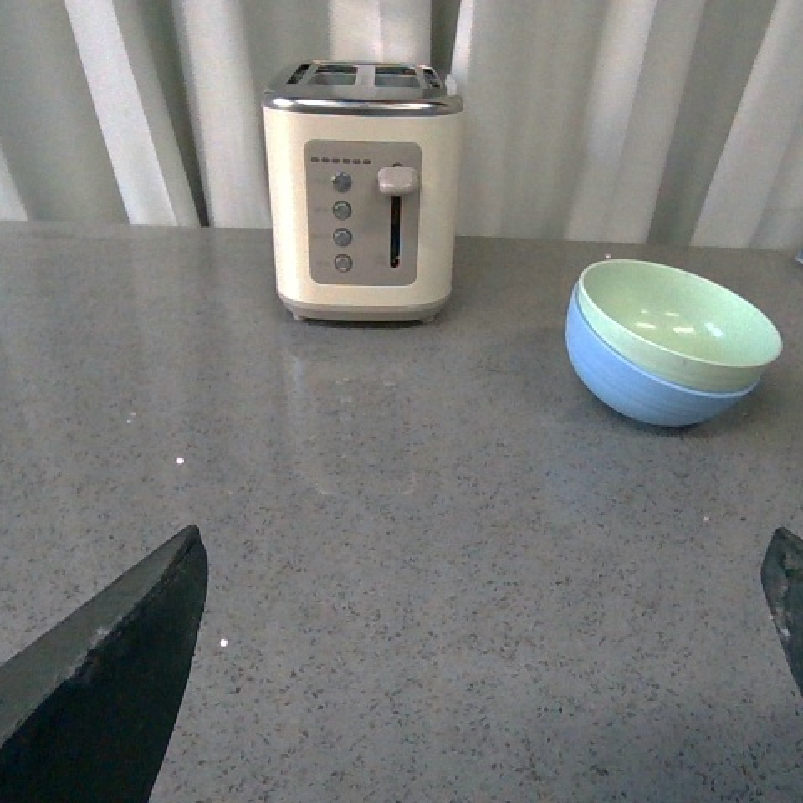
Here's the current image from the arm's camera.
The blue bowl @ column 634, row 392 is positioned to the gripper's right.
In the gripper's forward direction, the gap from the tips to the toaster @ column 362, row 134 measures 44 cm.
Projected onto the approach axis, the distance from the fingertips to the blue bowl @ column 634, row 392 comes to 30 cm.
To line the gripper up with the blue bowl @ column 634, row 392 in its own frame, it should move 13 cm to the right and 13 cm down.
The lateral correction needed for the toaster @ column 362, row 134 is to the left.
